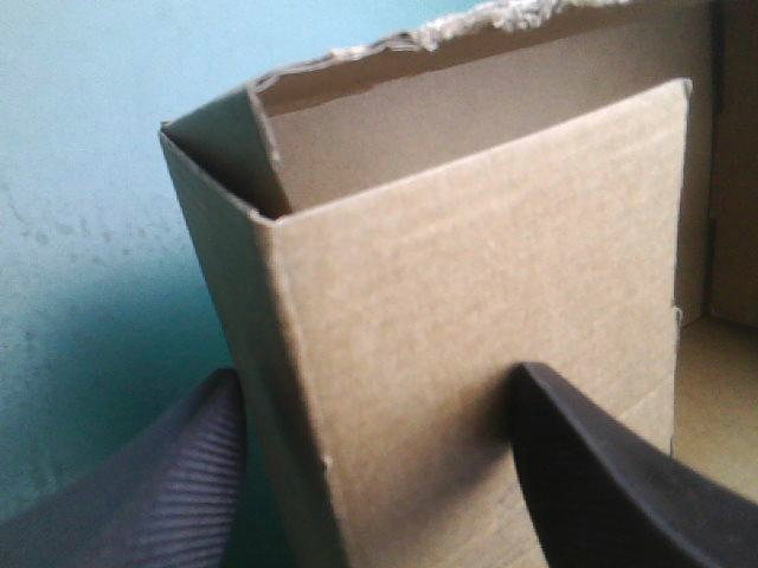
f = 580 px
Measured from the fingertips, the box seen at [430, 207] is 4.6 centimetres away.
